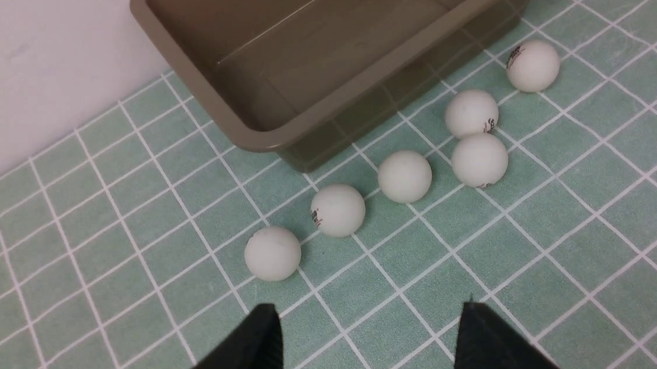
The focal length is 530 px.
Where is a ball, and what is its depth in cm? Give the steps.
Location: (532, 69)
Edges: (506, 66), (559, 66)
Size in pixels = 559 - 506 = 53 px
Actual size: about 4.0 cm
Depth = focal length * actual size / size in pixels = 530 * 4.0 / 53 = 40.0 cm
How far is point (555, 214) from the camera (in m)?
0.376
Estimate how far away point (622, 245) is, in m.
0.358
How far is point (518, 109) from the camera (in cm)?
42.5
